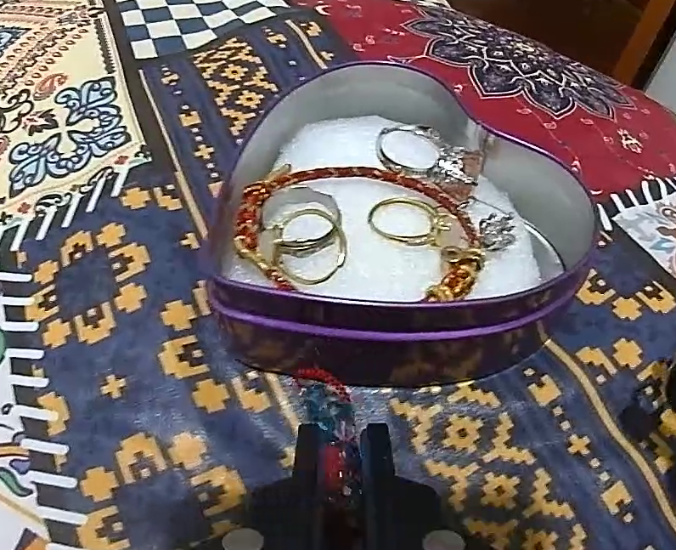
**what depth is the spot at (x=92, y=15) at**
Approx. 0.221 m

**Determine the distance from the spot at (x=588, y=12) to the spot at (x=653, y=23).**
Approx. 0.805 m

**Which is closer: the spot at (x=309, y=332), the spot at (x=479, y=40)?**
The spot at (x=309, y=332)

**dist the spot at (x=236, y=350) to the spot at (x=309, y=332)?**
Approx. 0.027 m

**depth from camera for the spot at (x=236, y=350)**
Approx. 0.130 m

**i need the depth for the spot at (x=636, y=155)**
Approx. 0.195 m

